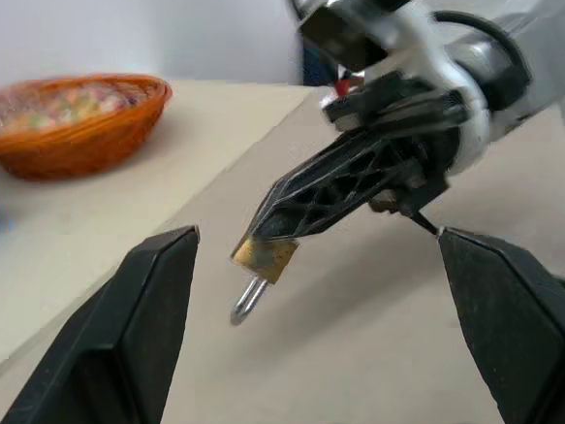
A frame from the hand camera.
**Need to know if the small golden-brass padlock at pixel (x=266, y=258) is further from the camera than point (x=399, y=293).**
Nope.

**how far away is point (x=12, y=103) from the camera in this shot
A rough figure will do.**
512 mm.

**Please compare point (x=505, y=52) and point (x=125, y=127) and say which is nearer to the camera.**
Point (x=505, y=52).

**How far off is point (x=535, y=99) from whoever took this picture? A rough figure will do.**
212 mm.

**Checking: how far is the small golden-brass padlock at pixel (x=266, y=258) from point (x=350, y=343)? A rough figure will do.**
111 mm.

